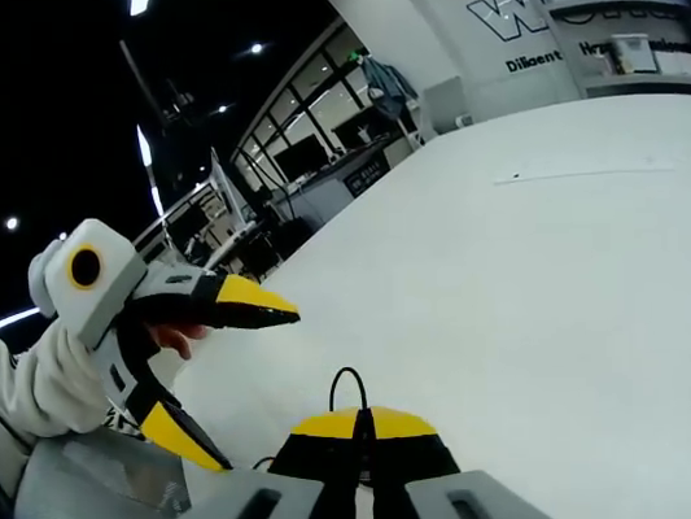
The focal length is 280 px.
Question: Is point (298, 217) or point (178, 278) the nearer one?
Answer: Point (178, 278) sits closer.

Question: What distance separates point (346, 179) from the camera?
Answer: Looks like 212.7 centimetres.

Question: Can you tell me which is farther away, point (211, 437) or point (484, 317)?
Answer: Probably point (211, 437).

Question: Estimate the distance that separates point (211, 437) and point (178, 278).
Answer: 21.7 centimetres or so.

